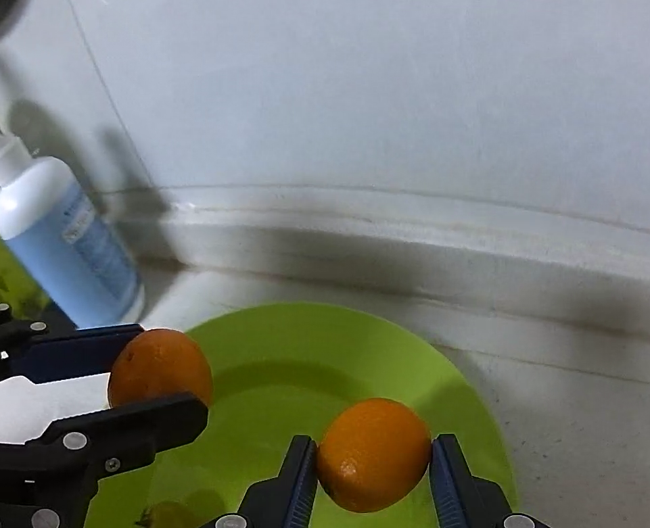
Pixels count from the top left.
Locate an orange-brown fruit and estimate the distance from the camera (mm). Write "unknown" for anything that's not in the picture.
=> 373,456, 100mm
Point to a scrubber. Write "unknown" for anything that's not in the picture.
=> unknown
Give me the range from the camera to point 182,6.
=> 168mm.
